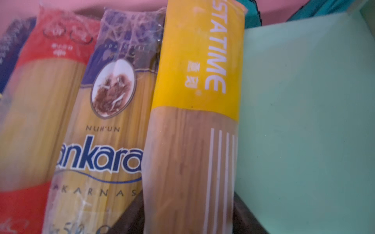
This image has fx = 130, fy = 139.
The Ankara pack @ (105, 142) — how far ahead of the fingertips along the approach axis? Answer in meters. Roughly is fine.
0.02 m
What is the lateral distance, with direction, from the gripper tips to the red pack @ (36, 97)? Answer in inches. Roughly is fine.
left: 5 in
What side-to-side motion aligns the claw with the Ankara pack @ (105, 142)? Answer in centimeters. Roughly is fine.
left: 6 cm
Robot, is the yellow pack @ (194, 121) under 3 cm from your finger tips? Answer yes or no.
no
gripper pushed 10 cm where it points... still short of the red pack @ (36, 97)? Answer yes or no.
no
